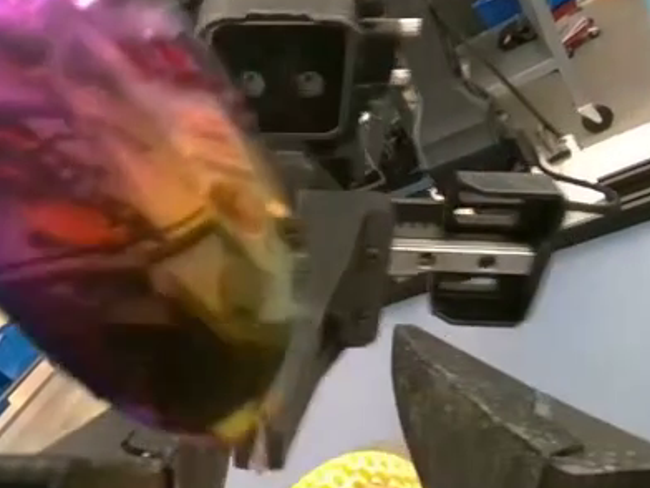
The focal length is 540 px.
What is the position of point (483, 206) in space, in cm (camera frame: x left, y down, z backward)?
(-5.1, -1.2, -18.3)

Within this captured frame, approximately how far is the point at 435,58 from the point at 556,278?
0.724 feet

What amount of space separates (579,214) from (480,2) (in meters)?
3.038

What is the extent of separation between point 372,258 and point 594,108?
275.0 cm

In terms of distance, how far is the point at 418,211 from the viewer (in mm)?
184

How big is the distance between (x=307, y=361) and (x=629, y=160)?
0.564m

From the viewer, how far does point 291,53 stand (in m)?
0.161

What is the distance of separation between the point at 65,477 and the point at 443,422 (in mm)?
63

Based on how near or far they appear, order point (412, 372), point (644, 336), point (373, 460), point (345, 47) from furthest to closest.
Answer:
point (644, 336), point (373, 460), point (345, 47), point (412, 372)

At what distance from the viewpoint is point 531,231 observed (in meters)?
0.187

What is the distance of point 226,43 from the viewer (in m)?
0.158

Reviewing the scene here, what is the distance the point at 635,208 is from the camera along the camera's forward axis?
499mm

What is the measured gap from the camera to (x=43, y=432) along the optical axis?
281.8 centimetres

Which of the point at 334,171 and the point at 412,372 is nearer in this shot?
the point at 412,372

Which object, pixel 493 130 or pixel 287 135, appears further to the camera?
pixel 493 130

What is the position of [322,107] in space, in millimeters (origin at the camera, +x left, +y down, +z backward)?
(1, -44, -172)

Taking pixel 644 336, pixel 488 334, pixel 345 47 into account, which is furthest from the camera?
pixel 488 334

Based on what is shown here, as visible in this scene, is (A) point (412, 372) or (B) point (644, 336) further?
(B) point (644, 336)

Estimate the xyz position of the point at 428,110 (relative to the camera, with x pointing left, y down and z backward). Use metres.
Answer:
(-0.091, -0.120, -0.496)

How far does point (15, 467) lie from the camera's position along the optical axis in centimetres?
3.2

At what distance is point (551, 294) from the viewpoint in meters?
0.483

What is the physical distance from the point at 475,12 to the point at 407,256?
3.404 m

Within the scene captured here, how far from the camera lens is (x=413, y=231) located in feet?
0.610
